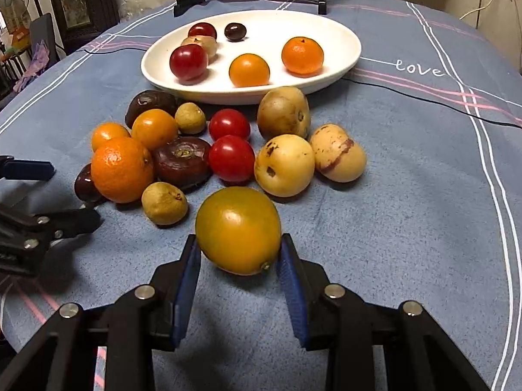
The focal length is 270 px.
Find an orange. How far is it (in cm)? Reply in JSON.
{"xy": [123, 164], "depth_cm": 15.5}
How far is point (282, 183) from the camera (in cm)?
15.1
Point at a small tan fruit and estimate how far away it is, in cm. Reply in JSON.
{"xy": [339, 156], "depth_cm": 15.1}
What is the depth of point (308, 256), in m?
0.14
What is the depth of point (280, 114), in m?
0.17
